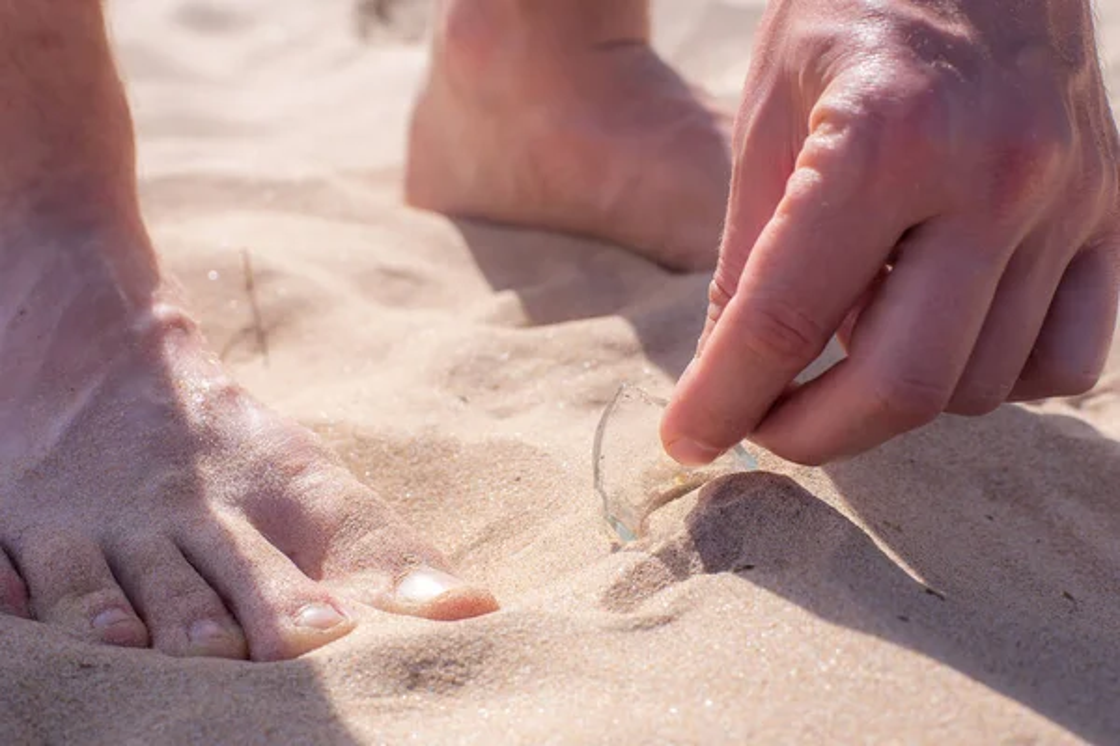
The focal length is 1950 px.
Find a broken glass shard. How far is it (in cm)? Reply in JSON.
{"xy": [644, 463], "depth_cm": 45.6}
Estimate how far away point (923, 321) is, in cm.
39.5
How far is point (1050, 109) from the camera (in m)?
0.409
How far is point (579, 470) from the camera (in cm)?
48.6
